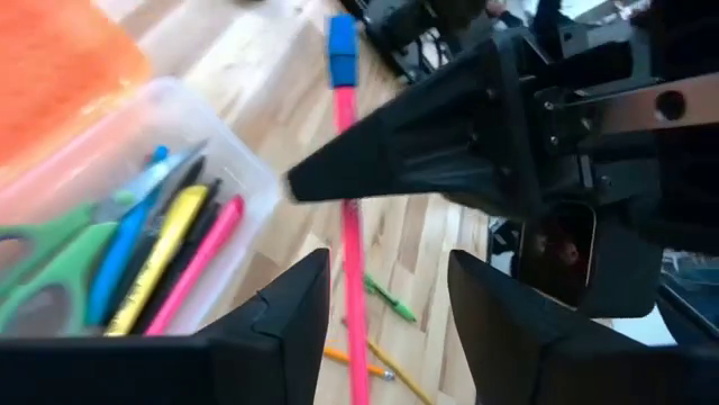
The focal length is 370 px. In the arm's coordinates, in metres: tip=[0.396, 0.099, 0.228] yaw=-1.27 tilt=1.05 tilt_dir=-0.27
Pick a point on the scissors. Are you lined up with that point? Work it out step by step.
Scissors: pixel (69, 240)
Spot straight below the gripper: (160, 336)
Offset right in the image: about -0.070 m
Offset up in the image: about 0.049 m
Image right, in the arm's axes = (cos(yaw), sin(yaw)) = (cos(-1.27), sin(-1.27)) = (0.296, -0.955)
Image up, in the arm's axes = (-sin(yaw), cos(yaw)) = (0.955, 0.296)
Move = offset right * image right + offset up * image up = -0.070 * (0.296, -0.955) + 0.049 * (0.955, 0.296) = (0.026, 0.081) m
Goal = tip + move = (0.396, 0.099) + (0.026, 0.081) = (0.422, 0.180) m
Length of the move = sqrt(0.026^2 + 0.081^2) = 0.085 m
Lined up (within 0.02 m)? 0.085 >= 0.02, so no
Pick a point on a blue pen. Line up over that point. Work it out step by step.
Blue pen: pixel (108, 276)
Spot straight below the gripper: (160, 336)
Offset right in the image: about -0.043 m
Offset up in the image: about 0.032 m
Image right, in the arm's axes = (cos(yaw), sin(yaw)) = (cos(-1.27), sin(-1.27)) = (0.296, -0.955)
Image up, in the arm's axes = (-sin(yaw), cos(yaw)) = (0.955, 0.296)
Move = offset right * image right + offset up * image up = -0.043 * (0.296, -0.955) + 0.032 * (0.955, 0.296) = (0.018, 0.051) m
Goal = tip + move = (0.396, 0.099) + (0.018, 0.051) = (0.414, 0.150) m
Length of the move = sqrt(0.018^2 + 0.051^2) = 0.054 m
Lined up before moving (within 0.02 m)? 0.054 >= 0.02, so no
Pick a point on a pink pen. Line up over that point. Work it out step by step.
Pink pen: pixel (226, 224)
Spot straight below the gripper: (160, 336)
Offset right in the image: about 0.028 m
Offset up in the image: about 0.092 m
Image right, in the arm's axes = (cos(yaw), sin(yaw)) = (cos(-1.27), sin(-1.27)) = (0.296, -0.955)
Image up, in the arm's axes = (-sin(yaw), cos(yaw)) = (0.955, 0.296)
Move = offset right * image right + offset up * image up = 0.028 * (0.296, -0.955) + 0.092 * (0.955, 0.296) = (0.096, 0.000) m
Goal = tip + move = (0.396, 0.099) + (0.096, 0.000) = (0.492, 0.099) m
Length of the move = sqrt(0.096^2 + 0.000^2) = 0.096 m
Lined up before moving (within 0.02 m)? 0.096 >= 0.02, so no
